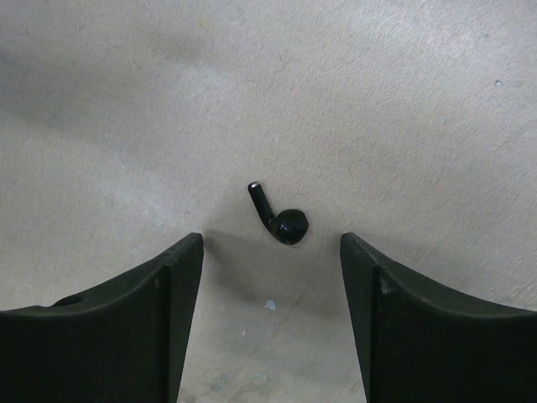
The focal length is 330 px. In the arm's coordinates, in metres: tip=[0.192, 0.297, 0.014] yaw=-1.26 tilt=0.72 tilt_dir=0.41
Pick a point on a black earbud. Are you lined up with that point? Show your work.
Black earbud: pixel (288, 227)
Spot straight below the gripper: (272, 238)
Offset right in the image ≈ 0.008 m
Offset up in the image ≈ 0.008 m
Image right, in the arm's axes = (cos(yaw), sin(yaw)) = (cos(-1.26), sin(-1.26)) = (0.306, -0.952)
Image up, in the arm's axes = (-sin(yaw), cos(yaw)) = (0.952, 0.306)
Move = offset right · image right + offset up · image up = 0.008 · (0.306, -0.952) + 0.008 · (0.952, 0.306) = (0.010, -0.005) m
New position = tip + move = (0.192, 0.297) + (0.010, -0.005) = (0.202, 0.292) m
Distance to move = √(0.010² + (-0.005)²) = 0.011 m
Lined up (within 0.02 m)? 0.011 < 0.02, so yes
